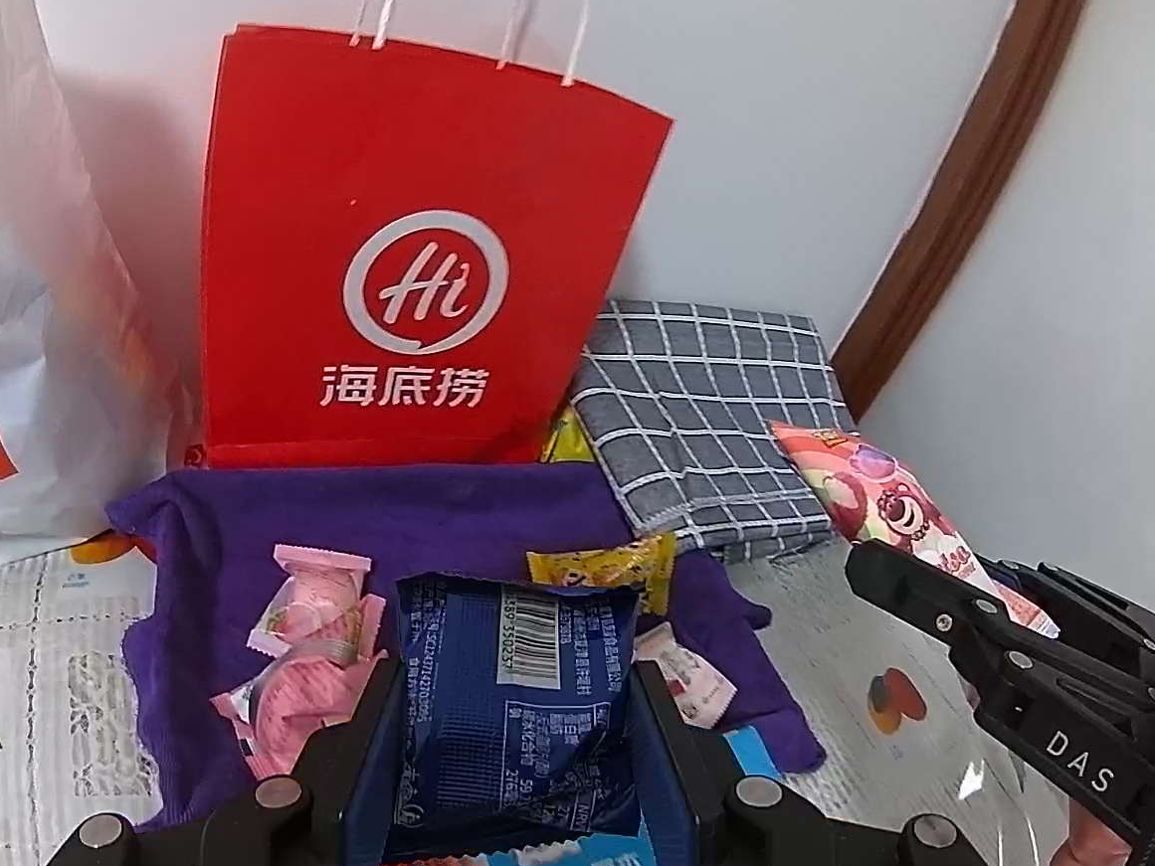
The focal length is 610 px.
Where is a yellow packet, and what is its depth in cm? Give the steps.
Position in the image: (607, 566)
Edge pixels: (530, 551), (672, 576)
Span in pixels = √((672 − 530)² + (576 − 551)²) = 144 px
Actual span ≈ 8.9 cm
Distance = focal length × actual span ÷ span in pixels = 610 × 8.9 ÷ 144 = 37.7 cm
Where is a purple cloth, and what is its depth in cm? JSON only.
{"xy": [426, 515], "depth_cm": 37.7}
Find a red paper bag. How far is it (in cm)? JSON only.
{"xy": [418, 257], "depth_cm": 27.4}
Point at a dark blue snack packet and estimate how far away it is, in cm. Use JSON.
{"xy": [515, 706], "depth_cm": 10.9}
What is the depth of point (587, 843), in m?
0.21
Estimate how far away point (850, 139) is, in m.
0.42
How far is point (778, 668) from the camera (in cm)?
38.7
